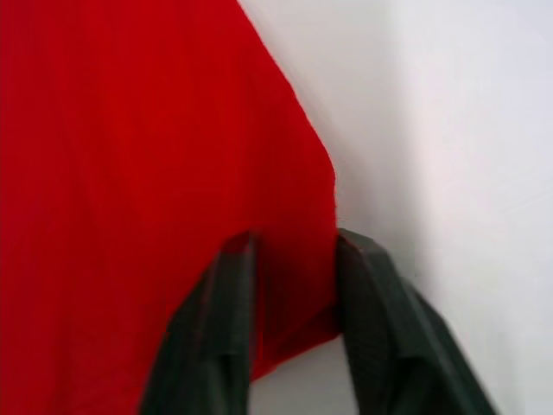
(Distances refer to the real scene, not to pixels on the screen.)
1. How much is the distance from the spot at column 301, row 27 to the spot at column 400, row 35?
3.2 cm
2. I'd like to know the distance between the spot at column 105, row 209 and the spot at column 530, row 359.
12.8 cm
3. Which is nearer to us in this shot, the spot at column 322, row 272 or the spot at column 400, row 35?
The spot at column 322, row 272
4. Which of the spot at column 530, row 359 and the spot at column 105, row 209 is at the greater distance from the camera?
The spot at column 105, row 209
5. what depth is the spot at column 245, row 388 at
6.5 cm
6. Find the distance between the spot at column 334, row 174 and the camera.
9.9 cm
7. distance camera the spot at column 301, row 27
11.3 cm
